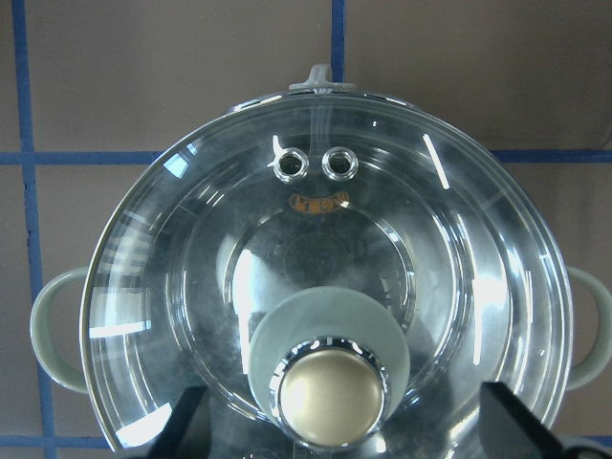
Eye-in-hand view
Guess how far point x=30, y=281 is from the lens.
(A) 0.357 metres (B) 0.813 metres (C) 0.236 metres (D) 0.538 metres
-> A
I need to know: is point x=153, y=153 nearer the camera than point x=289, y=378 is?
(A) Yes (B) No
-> B
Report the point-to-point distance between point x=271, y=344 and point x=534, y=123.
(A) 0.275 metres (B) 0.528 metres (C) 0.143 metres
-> A
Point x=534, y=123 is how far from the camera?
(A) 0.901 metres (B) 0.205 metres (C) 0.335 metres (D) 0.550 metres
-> C
